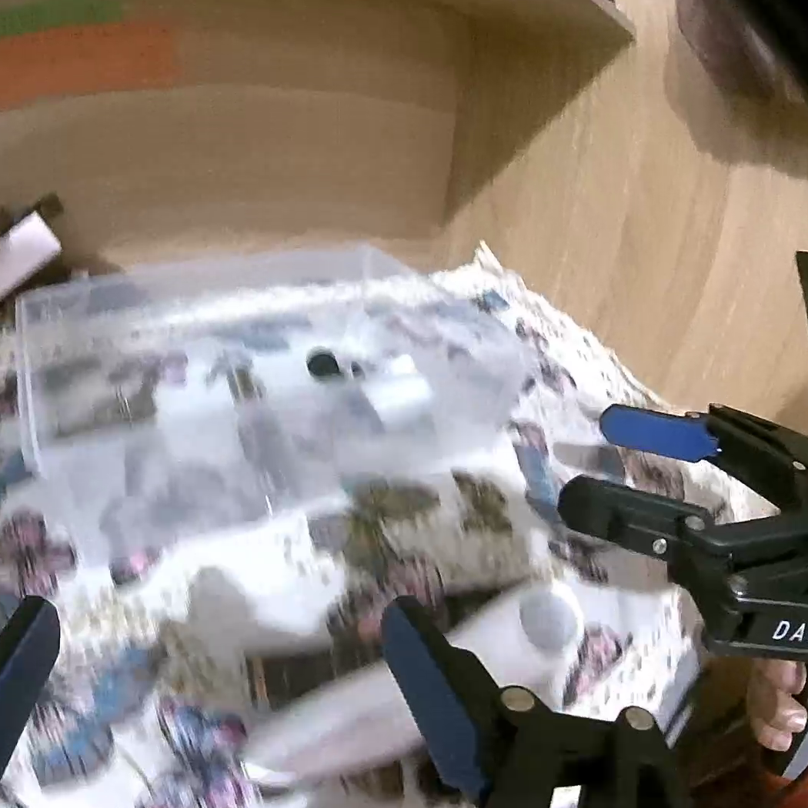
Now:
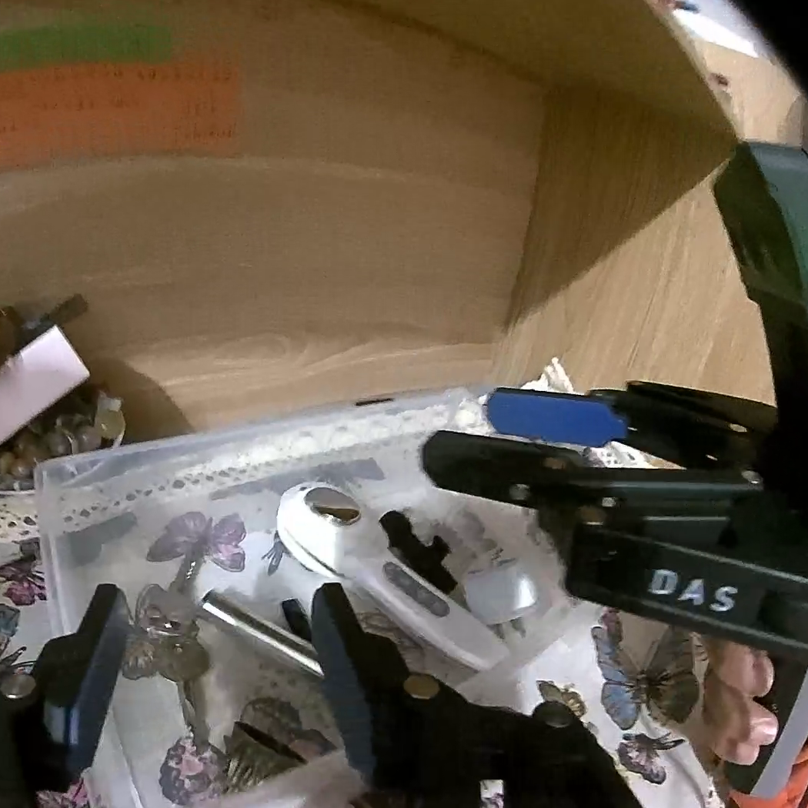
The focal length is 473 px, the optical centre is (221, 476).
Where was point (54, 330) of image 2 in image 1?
[34, 216]
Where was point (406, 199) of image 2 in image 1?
[329, 113]
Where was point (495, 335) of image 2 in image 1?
[434, 232]
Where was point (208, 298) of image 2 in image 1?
[161, 198]
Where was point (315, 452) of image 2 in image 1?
[254, 312]
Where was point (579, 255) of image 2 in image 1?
[500, 152]
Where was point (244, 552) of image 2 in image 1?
[186, 376]
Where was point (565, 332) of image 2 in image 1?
[493, 220]
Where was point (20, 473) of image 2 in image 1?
[7, 325]
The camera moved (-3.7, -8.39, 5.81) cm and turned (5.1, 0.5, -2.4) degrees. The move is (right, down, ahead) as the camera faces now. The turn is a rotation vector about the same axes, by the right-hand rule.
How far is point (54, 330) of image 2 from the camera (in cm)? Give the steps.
In image 1: (34, 216)
Lens distortion: too large to triangulate
Depth ≈ 23.1 cm
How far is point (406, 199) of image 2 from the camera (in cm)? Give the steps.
In image 1: (329, 113)
Lens distortion: too large to triangulate
Depth ≈ 31.1 cm
